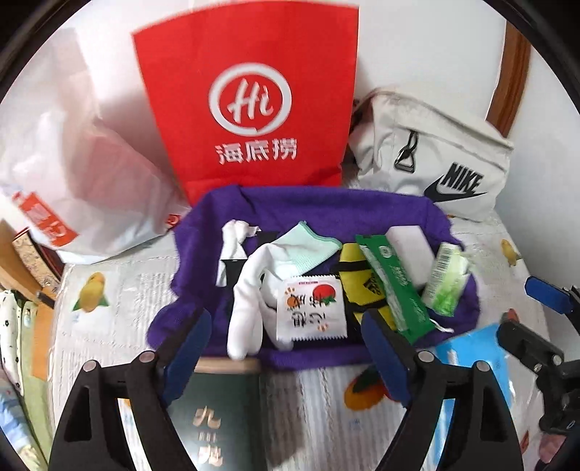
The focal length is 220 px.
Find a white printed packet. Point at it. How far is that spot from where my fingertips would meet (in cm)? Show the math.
Where the fingertips would meet: at (285, 309), depth ~ 13.1 cm
White printed packet: at (311, 303), depth ~ 20.5 cm
Forward = object depth - fingertip depth = 20.5 - 13.1 = 7.4 cm
Right of the fingertips ~ 2.4 cm
Down from the fingertips ~ 1.4 cm
Distance = sqrt(forward**2 + right**2 + down**2) = sqrt(7.4**2 + 2.4**2 + 1.4**2) = 7.9 cm
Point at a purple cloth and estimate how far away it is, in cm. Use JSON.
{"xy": [341, 213], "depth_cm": 30.0}
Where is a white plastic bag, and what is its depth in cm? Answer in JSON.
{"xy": [119, 211], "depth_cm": 20.9}
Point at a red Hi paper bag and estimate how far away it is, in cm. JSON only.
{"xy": [250, 87], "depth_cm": 17.6}
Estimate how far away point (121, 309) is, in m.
0.223
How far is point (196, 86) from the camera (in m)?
0.166
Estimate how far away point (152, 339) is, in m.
0.162
